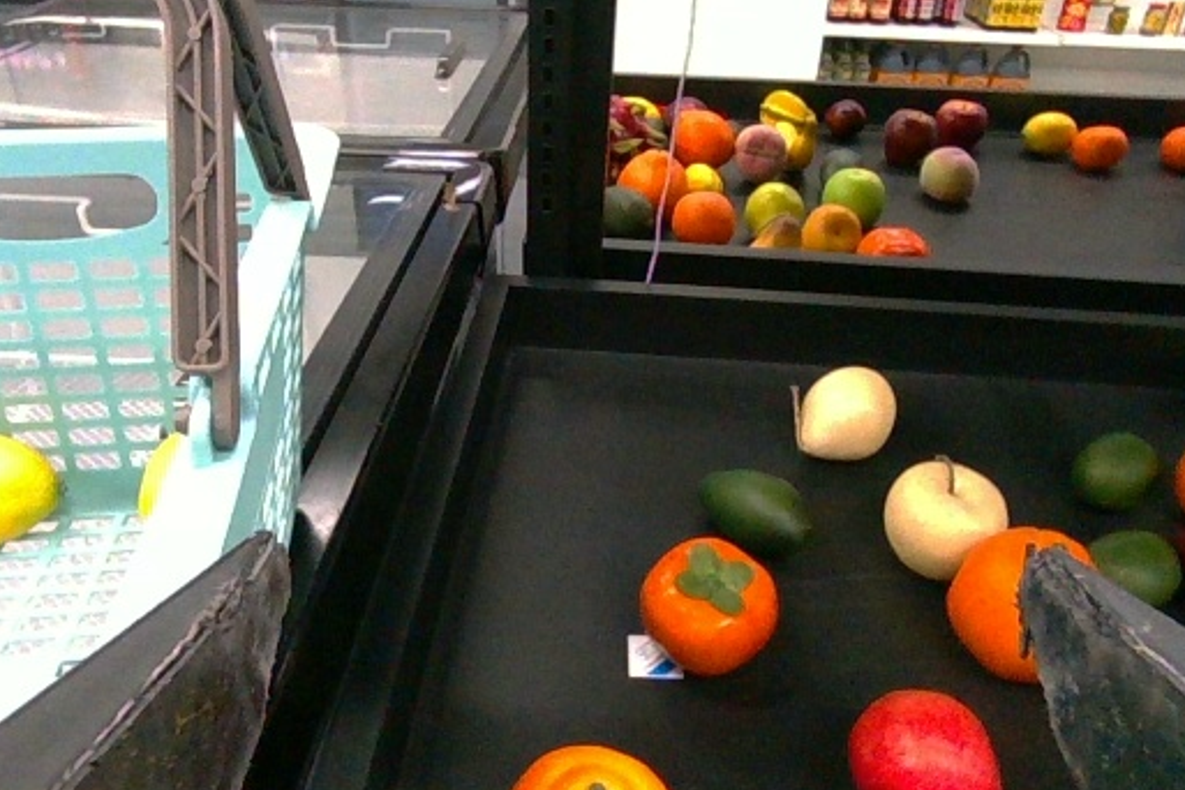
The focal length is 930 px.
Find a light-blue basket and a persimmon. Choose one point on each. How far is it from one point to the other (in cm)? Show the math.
Light-blue basket: pixel (40, 296), depth ≈ 45.1 cm
Persimmon: pixel (705, 604), depth ≈ 57.6 cm
Offset across the image ≈ 39.0 cm
Depth offset = 57.6 − 45.1 = 12.5 cm
Distance = √(offset across the image² + depth offset²) = √(39.0² + 12.5²) = 41.0 cm
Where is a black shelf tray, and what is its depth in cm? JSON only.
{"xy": [527, 555], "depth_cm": 69.1}
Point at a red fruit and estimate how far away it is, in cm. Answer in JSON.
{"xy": [925, 763], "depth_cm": 47.8}
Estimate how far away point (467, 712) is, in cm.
56.8
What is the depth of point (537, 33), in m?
0.82
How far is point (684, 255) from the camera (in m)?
0.98
